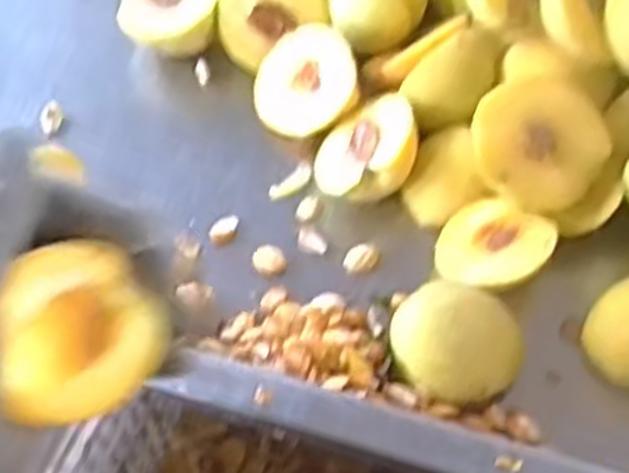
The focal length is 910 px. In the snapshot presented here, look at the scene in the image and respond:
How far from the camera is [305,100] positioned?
512 mm

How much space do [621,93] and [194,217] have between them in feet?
0.76

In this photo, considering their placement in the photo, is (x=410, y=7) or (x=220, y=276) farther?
(x=410, y=7)

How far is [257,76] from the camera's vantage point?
0.53m

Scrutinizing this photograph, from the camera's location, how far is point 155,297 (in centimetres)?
31.2

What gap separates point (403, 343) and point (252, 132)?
17.0 centimetres

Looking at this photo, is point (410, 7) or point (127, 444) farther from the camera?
point (127, 444)

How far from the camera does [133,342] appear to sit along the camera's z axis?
1.015ft

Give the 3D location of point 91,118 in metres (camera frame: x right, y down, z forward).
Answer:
(-0.129, -0.067, 0.532)

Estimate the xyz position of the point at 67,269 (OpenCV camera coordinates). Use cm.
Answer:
(-7.9, 1.1, 29.2)

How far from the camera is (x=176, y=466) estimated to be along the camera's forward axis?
0.76 meters

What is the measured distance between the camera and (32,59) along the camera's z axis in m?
0.56

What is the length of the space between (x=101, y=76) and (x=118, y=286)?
0.28m

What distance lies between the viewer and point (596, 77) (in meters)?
0.47

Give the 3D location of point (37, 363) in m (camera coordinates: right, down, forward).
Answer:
(-0.090, 0.041, 0.289)

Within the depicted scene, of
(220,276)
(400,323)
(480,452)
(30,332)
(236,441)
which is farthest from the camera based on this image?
(236,441)

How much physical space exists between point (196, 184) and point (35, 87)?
11.9 centimetres

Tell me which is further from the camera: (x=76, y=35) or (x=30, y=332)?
(x=76, y=35)

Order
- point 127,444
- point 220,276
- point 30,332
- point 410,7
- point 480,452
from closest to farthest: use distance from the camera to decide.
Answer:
point 30,332
point 480,452
point 220,276
point 410,7
point 127,444

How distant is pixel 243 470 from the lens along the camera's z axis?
0.76 meters

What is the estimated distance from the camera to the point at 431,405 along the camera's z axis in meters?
0.42

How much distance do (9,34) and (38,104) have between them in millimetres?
59

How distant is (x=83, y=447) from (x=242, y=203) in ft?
0.71
